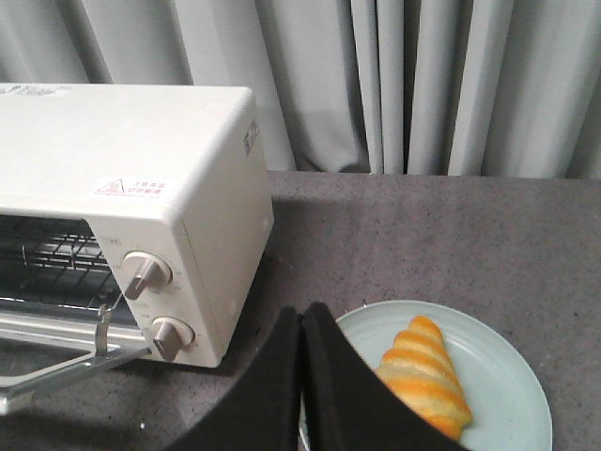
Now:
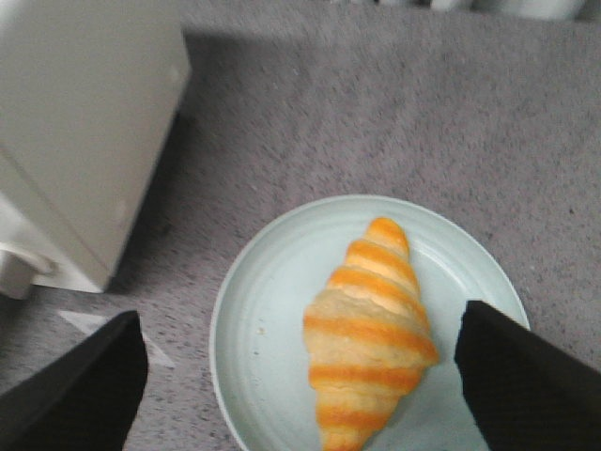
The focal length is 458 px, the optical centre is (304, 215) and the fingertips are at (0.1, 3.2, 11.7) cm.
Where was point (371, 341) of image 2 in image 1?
[415, 395]
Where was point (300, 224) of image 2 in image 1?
[357, 323]
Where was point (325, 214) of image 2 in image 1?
[375, 315]
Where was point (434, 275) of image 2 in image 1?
[466, 362]
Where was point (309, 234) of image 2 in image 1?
[364, 331]
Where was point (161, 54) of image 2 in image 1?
[257, 210]
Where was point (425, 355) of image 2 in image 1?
[459, 407]
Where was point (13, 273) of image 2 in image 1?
[171, 340]
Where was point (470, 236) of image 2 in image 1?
[494, 331]
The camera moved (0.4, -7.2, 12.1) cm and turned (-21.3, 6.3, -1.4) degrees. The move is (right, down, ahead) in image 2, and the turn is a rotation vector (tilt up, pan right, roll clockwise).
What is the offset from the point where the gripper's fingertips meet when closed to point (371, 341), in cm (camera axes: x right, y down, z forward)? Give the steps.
Match in image 1: (415, 395)
Lens distortion: small
With the camera's turn undone = (415, 395) rotated by (21.3, -6.3, 1.4) degrees = (355, 216)
Shift in y = 216 − 341 = -125 px
Pixels from centre = 216 − 215 = 1 px
Depth = (focal length × move down − pixels from centre × move ahead) ÷ shift = (458 × (-7.2) − 1 × 12.1) ÷ (-125) = (-3297.6 − 12.1) ÷ (-125) = -3309.7 ÷ (-125) = 26.5 cm
Right of the camera = (x − centre x) × depth ÷ focal length = (371 − 304) × 26.5 ÷ 458 = 3.9 cm
Down from the camera = (y − centre y) × depth ÷ focal length = (341 − 215) × 26.5 ÷ 458 = 7.3 cm
Offset = (right, down, depth) − fingertips = (3.9, 7.3, 26.5) − (0.1, 3.2, 11.7) = (3.8, 4.1, 14.8) cm
Would closing now pinch that exact spot? no
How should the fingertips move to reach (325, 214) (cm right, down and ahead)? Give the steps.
Match in image 1: (375, 315)
Lens distortion: small
With the camera's turn undone = (375, 315) rotated by (21.3, -6.3, 1.4) degrees = (323, 143)
Shift in y = 143 − 214 = -71 px
Pixels from centre = 143 − 215 = -72 px
Depth = (focal length × move down − pixels from centre × move ahead) ÷ shift = (458 × (-7.2) − (-72) × 12.1) ÷ (-71) = (-3297.6 − (-871.2)) ÷ (-71) = -2426.4 ÷ (-71) = 34.2 cm
Right of the camera = (x − centre x) × depth ÷ focal length = (325 − 304) × 34.2 ÷ 458 = 1.6 cm
Down from the camera = (y − centre y) × depth ÷ focal length = (214 − 215) × 34.2 ÷ 458 = -0.1 cm
Offset = (right, down, depth) − fingertips = (1.6, -0.1, 34.2) − (0.1, 3.2, 11.7) = (1.5, -3.3, 22.5) cm
Would closing now pinch that exact spot? no
